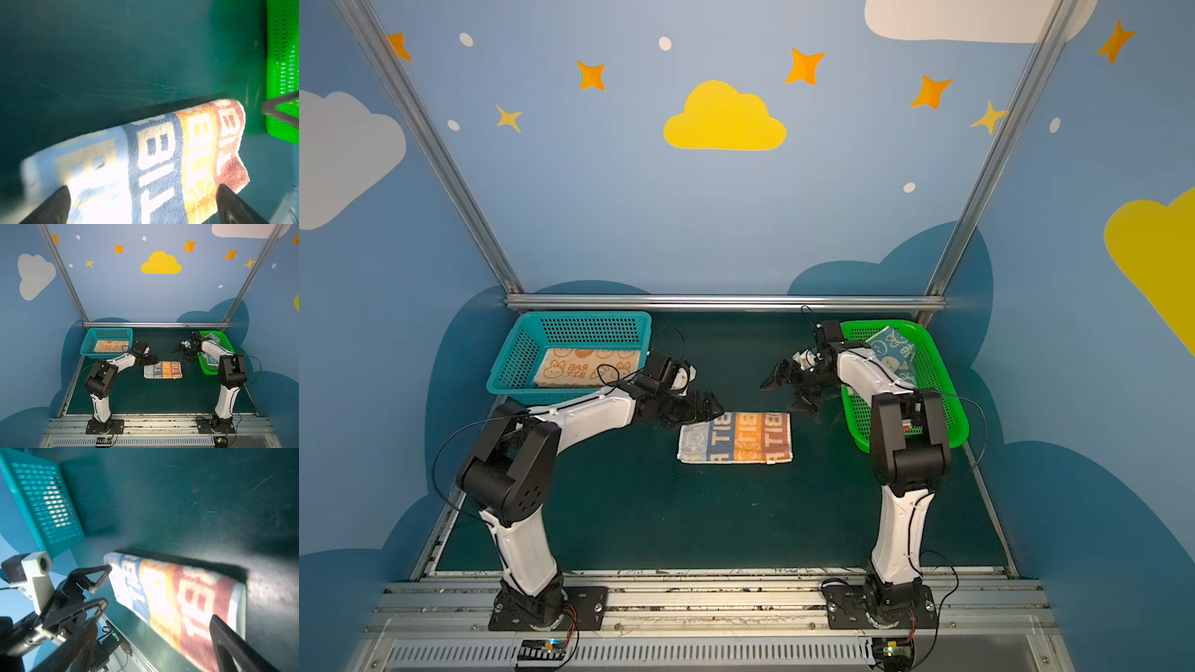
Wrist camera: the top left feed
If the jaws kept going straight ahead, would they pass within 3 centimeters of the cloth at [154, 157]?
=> Yes
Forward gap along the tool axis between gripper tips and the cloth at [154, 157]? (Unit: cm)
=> 3.4
